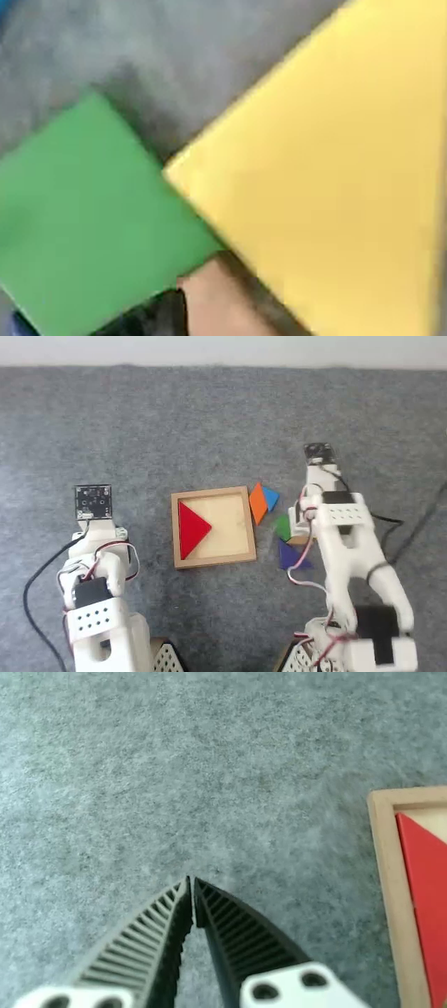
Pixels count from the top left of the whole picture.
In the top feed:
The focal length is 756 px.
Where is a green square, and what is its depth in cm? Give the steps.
Pixel: (76, 215)
Opposite edges: (0, 286), (161, 165)
Size in pixels = √((161 − 0)² + (286 − 165)²) = 201 px
True size ≈ 3.6 cm
Depth = focal length × true size / size in pixels = 756 × 3.6 / 201 = 13.5 cm
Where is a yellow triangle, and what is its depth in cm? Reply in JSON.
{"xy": [355, 180], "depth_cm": 13.0}
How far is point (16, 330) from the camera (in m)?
0.142
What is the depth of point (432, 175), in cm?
12.9
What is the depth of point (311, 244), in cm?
13.3
